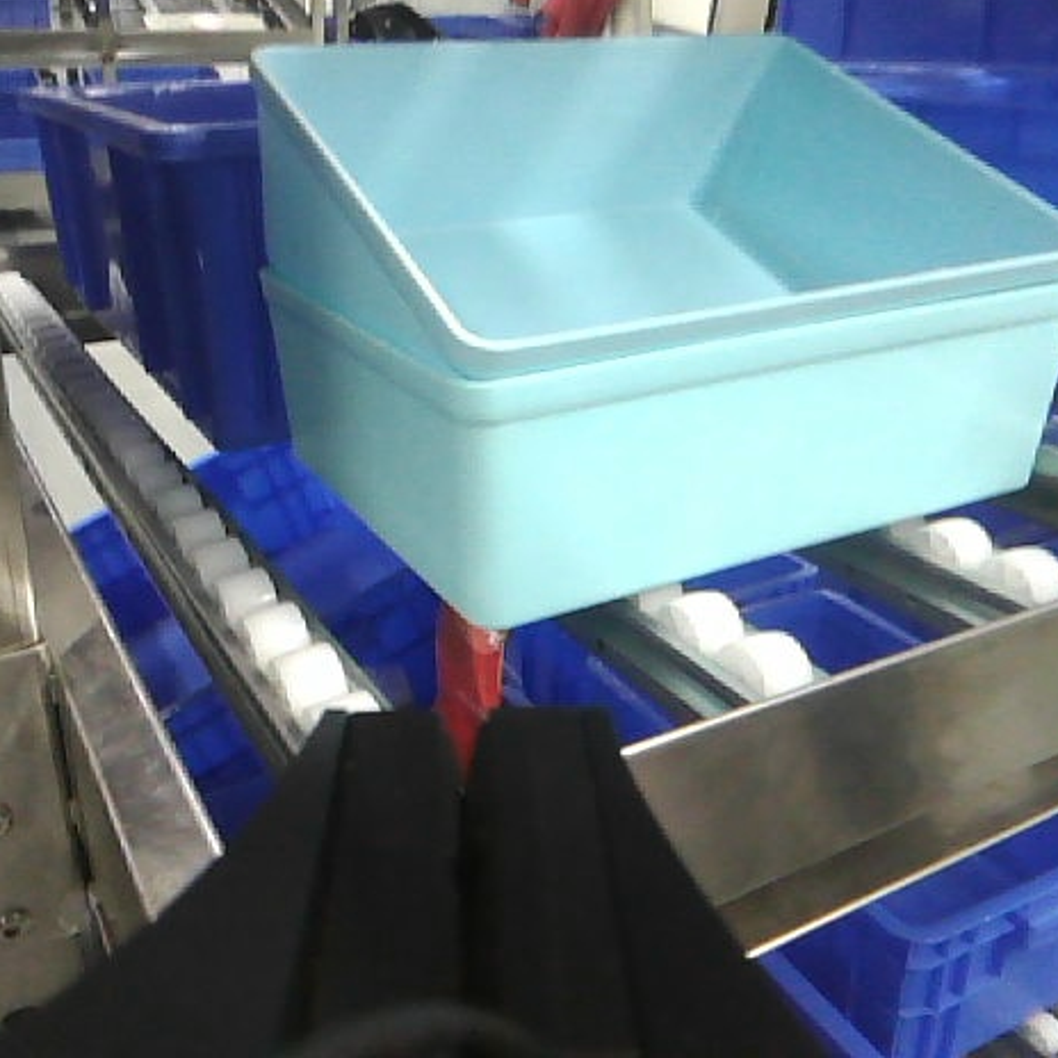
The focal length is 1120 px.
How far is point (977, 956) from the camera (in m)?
0.821
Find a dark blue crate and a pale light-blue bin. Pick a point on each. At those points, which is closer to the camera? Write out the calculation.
Dark blue crate: pixel (936, 967), depth ~ 80.2 cm
Pale light-blue bin: pixel (509, 208), depth ~ 59.6 cm
Depths: 59.6 < 80.2
Closer: pale light-blue bin
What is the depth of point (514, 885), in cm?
8.7
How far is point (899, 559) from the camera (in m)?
0.524
